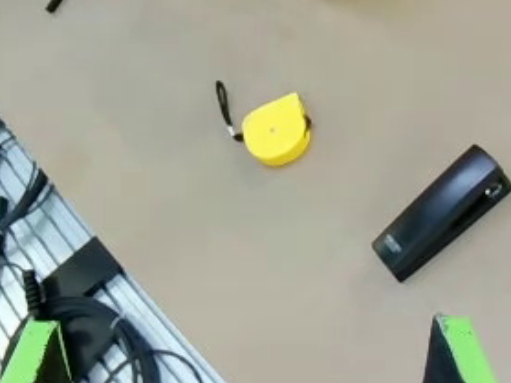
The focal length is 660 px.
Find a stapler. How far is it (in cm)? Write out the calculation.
Location: (471, 184)
Endpoints: (387, 265), (495, 164)
Span in pixels = sqrt((495 - 387)**2 + (265 - 164)**2) = 148 px
Actual span ~ 11.0 cm
Depth = focal length * actual span / span in pixels = 660 * 11.0 / 148 = 49.1 cm
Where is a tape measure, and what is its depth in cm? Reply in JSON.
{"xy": [277, 129], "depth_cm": 59.3}
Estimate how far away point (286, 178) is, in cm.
59.3
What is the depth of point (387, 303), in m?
0.501
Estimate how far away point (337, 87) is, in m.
0.615
